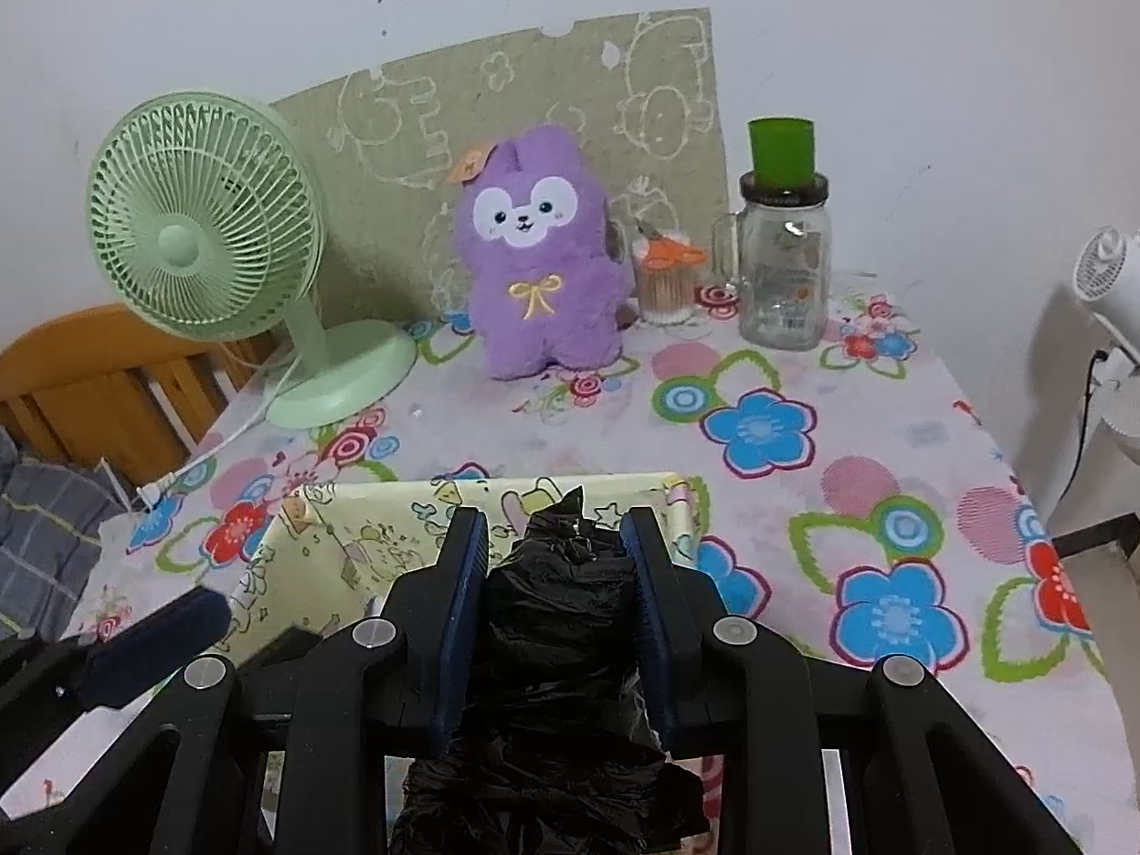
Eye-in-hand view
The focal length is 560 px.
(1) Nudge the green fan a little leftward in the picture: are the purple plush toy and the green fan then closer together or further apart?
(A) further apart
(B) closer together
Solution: A
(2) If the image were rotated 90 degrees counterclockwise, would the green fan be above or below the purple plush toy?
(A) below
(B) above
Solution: A
